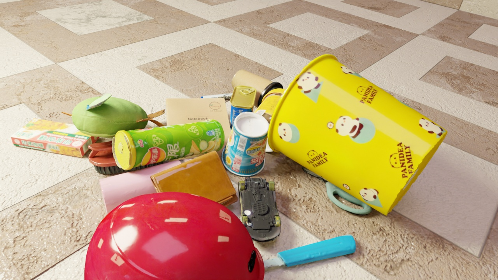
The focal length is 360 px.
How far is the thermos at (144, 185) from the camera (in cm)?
67.4
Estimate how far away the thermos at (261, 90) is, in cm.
95.7
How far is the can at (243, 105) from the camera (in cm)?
88.2
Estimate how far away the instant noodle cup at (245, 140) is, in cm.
74.1
